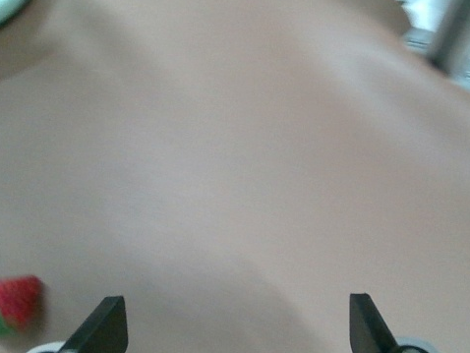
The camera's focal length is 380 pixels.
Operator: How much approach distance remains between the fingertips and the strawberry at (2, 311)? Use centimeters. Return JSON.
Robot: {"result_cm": 4.3}
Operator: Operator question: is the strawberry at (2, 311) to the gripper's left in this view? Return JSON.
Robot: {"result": true}
